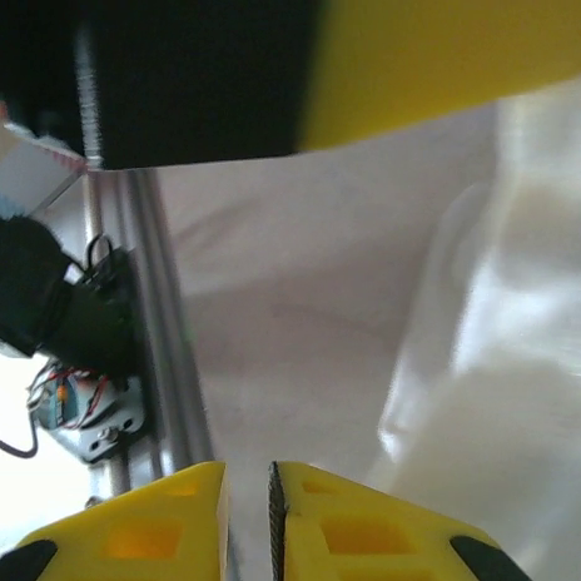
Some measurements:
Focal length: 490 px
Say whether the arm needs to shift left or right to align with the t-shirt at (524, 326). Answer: right
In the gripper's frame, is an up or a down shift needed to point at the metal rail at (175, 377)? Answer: down
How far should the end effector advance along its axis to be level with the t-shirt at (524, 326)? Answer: 13.7 cm
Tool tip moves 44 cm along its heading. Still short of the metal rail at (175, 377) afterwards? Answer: no
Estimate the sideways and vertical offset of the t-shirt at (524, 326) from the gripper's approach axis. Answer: 13.3 cm right / 4.1 cm down
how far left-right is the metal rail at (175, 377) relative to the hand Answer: 5.1 cm left
